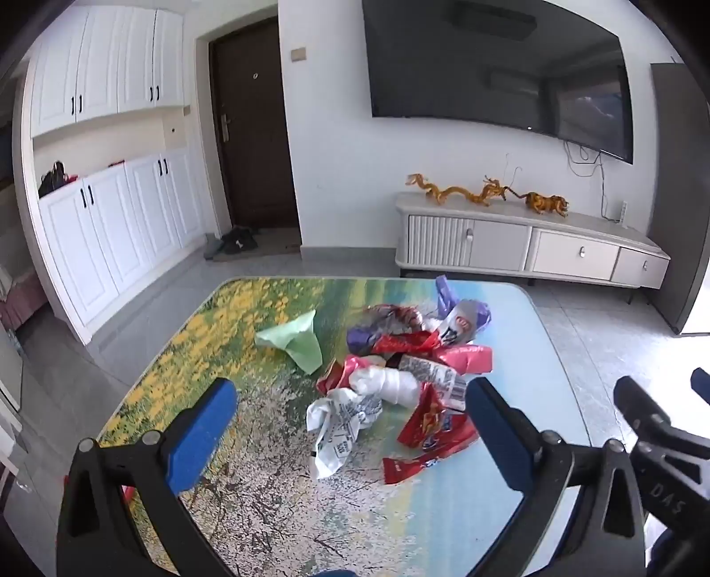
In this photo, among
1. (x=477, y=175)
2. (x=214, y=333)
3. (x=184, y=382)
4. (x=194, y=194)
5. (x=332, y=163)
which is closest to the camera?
(x=184, y=382)

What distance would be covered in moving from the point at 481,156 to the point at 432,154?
24.6 cm

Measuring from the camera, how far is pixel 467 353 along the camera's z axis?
0.892 ft

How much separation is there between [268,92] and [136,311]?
1.89 m

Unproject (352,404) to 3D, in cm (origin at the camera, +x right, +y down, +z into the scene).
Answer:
(0.1, 8.6, 21.2)

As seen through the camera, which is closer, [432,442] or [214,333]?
[432,442]

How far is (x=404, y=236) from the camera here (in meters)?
1.16

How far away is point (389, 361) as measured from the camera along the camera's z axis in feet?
0.93

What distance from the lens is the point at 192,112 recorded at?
157.6 cm

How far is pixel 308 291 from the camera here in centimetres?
46.0

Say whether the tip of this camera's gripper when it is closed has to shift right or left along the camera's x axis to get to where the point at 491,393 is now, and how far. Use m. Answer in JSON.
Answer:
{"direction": "right", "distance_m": 0.051}

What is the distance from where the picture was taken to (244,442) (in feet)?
0.76

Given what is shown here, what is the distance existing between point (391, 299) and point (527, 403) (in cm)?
25.2

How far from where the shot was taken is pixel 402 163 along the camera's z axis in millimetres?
1221

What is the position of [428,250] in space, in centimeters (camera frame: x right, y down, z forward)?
(34.3, -21.5, 116.4)

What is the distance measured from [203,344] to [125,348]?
1.28 m

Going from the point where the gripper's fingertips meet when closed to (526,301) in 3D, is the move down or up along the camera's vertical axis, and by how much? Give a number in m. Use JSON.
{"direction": "up", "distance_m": 0.031}

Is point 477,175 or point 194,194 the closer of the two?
point 477,175

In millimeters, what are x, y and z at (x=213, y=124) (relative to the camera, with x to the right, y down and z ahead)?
(-1197, -1521, 1786)

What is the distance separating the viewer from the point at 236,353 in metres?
0.34

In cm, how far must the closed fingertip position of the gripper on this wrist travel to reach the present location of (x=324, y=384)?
15.7

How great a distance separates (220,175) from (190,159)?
337 mm

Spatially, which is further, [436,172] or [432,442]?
[436,172]

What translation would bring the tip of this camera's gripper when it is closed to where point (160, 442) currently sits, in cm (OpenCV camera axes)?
(-5.6, 0.7, -7.3)

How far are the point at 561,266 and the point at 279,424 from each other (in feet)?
4.55

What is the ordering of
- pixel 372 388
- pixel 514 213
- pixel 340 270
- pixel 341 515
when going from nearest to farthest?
pixel 341 515, pixel 372 388, pixel 514 213, pixel 340 270

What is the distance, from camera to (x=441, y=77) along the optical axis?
34.95 inches
